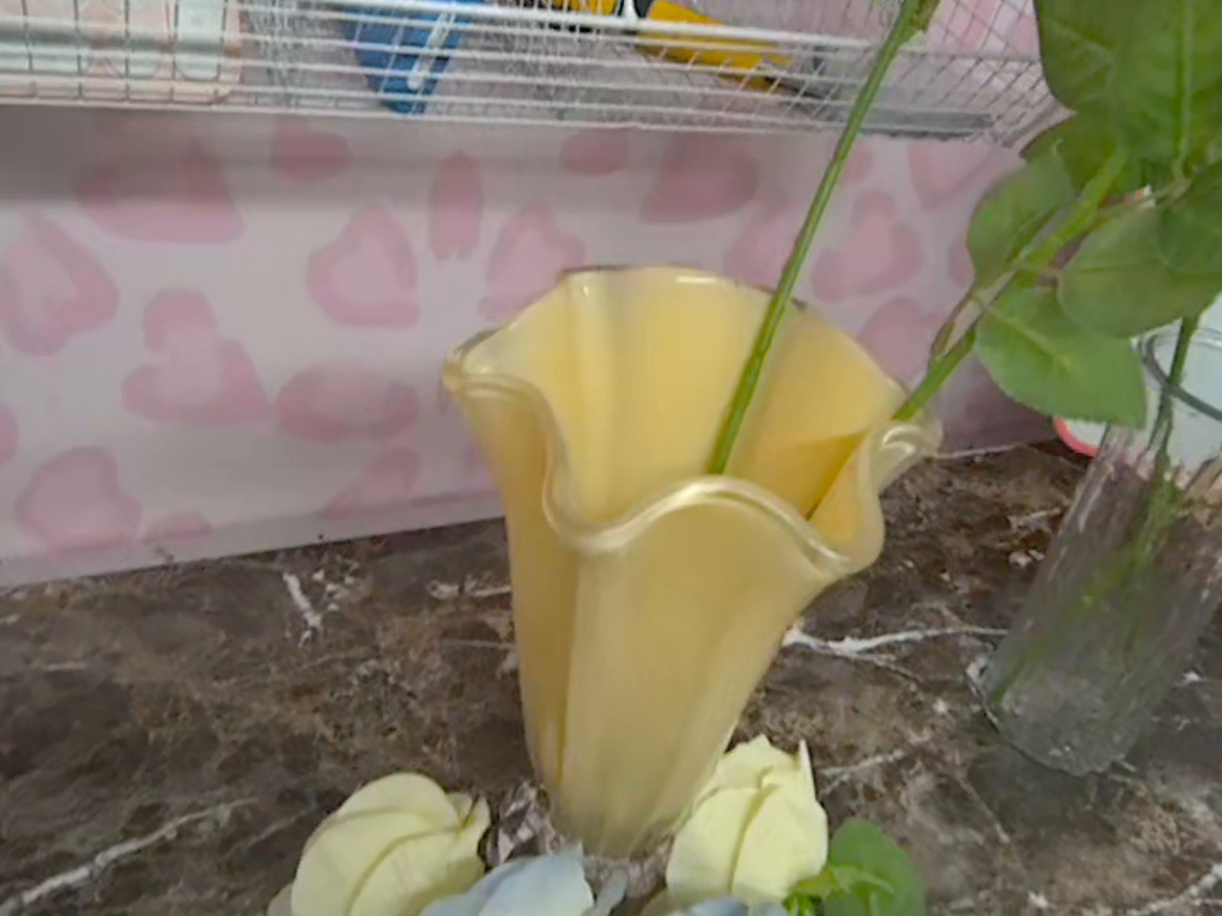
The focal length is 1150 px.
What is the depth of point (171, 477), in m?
0.58
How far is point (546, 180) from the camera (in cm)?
57.0
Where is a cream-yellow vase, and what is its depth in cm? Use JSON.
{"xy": [669, 568], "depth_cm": 31.6}
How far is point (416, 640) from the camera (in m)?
0.57
